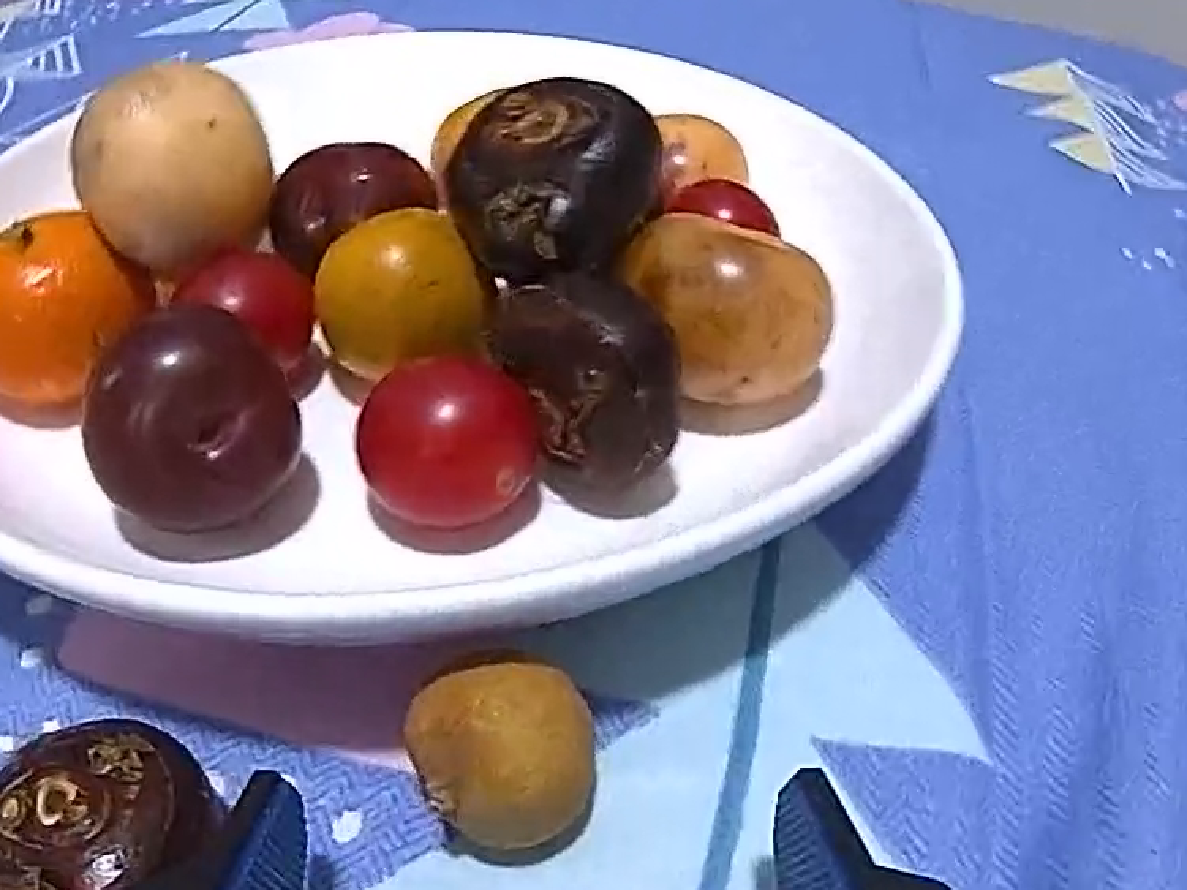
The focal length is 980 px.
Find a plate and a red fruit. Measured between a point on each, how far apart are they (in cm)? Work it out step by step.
Plate: pixel (313, 566), depth ~ 17.0 cm
Red fruit: pixel (444, 438), depth ~ 16.2 cm
Offset across the image ~ 3.3 cm
Depth offset = 17.0 - 16.2 = 0.8 cm
Distance = sqrt(offset across the image**2 + depth offset**2) = sqrt(3.3**2 + 0.8**2) = 3.4 cm
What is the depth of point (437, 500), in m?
0.165
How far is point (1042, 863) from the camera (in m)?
0.139
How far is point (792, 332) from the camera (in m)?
0.180
